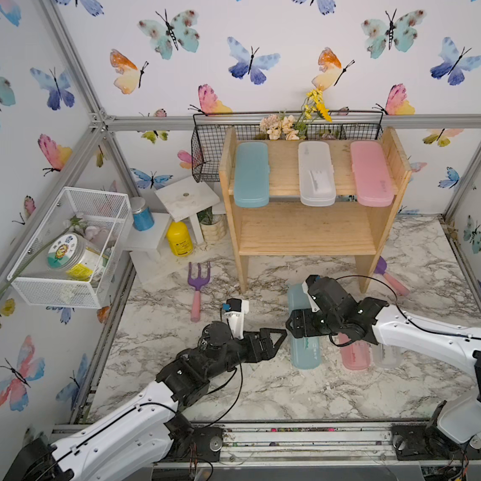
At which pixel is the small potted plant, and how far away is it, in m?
(213, 225), 1.087 m
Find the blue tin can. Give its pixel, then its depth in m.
(143, 218), 0.951 m
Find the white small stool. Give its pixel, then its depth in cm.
(185, 197), 97.0 cm
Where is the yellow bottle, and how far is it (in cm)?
(180, 241), 103.7 cm
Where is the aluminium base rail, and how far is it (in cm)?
(357, 443), 76.3 cm
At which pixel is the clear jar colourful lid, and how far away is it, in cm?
(68, 251), 64.2 cm
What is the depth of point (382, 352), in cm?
88.0
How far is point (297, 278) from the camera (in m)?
1.058
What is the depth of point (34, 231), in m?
0.653
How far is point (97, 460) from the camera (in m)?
0.452
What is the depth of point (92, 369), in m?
0.919
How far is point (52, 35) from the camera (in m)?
0.766
